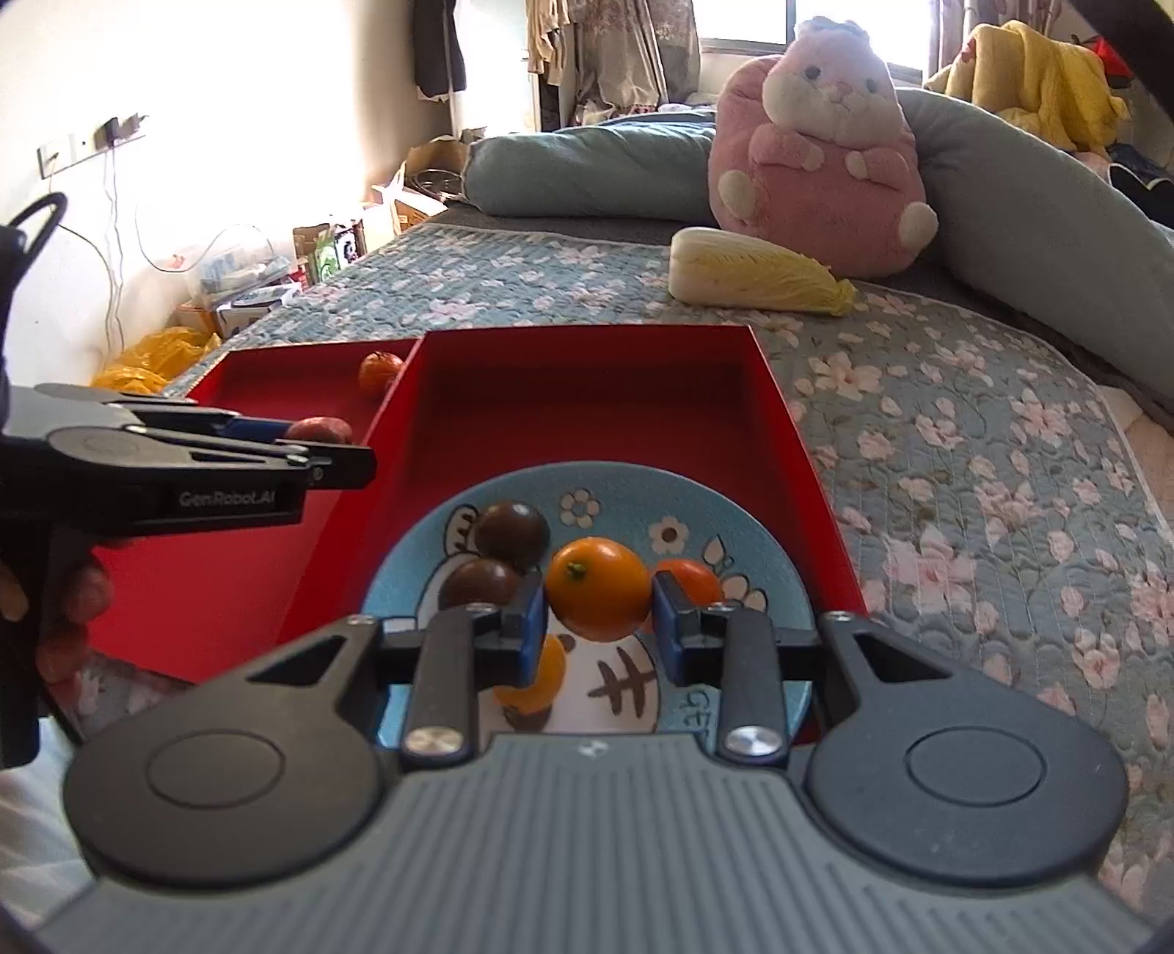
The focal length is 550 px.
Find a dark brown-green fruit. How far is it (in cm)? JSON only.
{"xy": [511, 531], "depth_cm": 26.1}
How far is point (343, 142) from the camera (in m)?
1.601
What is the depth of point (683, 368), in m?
0.386
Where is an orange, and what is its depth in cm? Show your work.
Pixel: (596, 584)
Opposite edges: (571, 630), (626, 547)
Apparent size = √((626 − 571)² + (630 − 547)²) = 100 px
True size ≈ 2.5 cm
Depth = focal length × true size ÷ apparent size = 550 × 2.5 ÷ 100 = 13.8 cm
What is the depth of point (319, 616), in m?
0.214
